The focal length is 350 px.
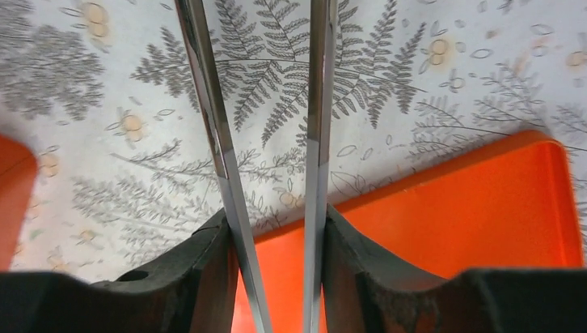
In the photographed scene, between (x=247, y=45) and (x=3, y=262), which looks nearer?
(x=247, y=45)

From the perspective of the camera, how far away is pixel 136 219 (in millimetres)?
231

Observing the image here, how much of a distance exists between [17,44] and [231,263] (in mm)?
172

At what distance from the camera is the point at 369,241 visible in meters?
0.099

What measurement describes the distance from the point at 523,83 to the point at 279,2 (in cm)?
14.5

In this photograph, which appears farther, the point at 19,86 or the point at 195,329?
the point at 19,86

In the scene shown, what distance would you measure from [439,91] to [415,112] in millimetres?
17

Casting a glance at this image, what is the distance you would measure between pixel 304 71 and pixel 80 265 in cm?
21.0

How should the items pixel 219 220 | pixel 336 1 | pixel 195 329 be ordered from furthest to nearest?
pixel 336 1 > pixel 219 220 > pixel 195 329

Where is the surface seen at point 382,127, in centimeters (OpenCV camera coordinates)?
(5.3, -2.3, 20.9)

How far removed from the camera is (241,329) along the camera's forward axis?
281mm

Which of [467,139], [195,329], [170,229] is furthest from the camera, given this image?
[170,229]

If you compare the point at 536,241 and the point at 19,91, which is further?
the point at 536,241

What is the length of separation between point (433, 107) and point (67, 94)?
210mm

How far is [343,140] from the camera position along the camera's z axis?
0.212 m

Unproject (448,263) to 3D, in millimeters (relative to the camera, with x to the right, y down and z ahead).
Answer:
(113, 71, 258)

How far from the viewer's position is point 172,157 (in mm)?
212

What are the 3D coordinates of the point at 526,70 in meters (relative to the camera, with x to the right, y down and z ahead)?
(0.130, -0.053, 0.198)

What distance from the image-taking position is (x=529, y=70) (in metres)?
0.198

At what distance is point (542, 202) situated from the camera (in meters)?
0.239

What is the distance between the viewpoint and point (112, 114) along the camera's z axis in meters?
0.198

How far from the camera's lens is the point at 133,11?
0.174 m

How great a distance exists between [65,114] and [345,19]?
0.545ft
